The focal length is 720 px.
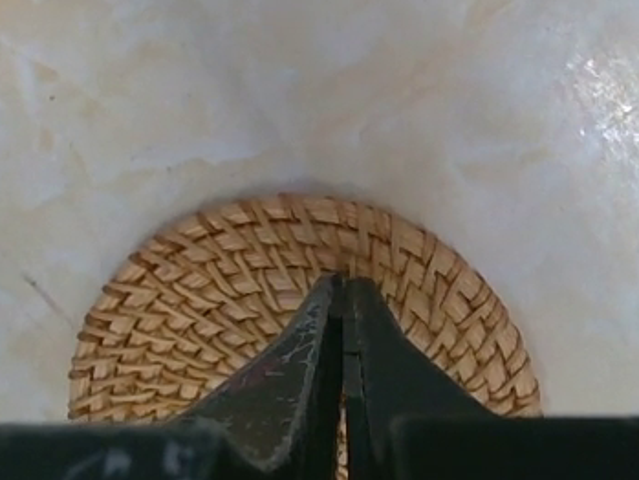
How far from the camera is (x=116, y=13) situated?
0.15m

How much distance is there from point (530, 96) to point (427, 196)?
2.9 cm

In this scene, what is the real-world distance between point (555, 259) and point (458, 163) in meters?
0.03

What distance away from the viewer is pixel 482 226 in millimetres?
150

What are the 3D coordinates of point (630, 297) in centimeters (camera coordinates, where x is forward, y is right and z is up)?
(14.9, 6.6, -1.2)

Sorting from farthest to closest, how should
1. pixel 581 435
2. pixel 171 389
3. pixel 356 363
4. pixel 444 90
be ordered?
pixel 171 389 > pixel 444 90 > pixel 356 363 > pixel 581 435

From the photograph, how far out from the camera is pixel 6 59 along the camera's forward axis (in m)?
0.16

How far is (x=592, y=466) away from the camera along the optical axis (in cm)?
3.3

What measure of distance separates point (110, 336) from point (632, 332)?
0.12 metres

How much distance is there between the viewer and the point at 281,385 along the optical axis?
8.9 cm

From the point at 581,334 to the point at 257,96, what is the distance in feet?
0.28

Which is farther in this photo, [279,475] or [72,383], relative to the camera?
[72,383]

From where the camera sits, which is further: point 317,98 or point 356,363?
point 317,98

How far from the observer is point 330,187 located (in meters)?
0.15

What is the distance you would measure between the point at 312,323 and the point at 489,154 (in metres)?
0.06

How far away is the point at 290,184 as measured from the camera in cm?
15.4

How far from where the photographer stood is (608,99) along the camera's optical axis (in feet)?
0.46

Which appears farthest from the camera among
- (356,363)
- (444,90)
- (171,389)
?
(171,389)

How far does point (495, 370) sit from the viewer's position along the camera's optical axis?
153 mm

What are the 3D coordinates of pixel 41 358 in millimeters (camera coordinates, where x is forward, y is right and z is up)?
(176, -66, -28)

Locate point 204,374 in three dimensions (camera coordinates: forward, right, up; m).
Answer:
(0.165, -0.026, -0.030)

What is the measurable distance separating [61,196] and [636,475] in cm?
15.1
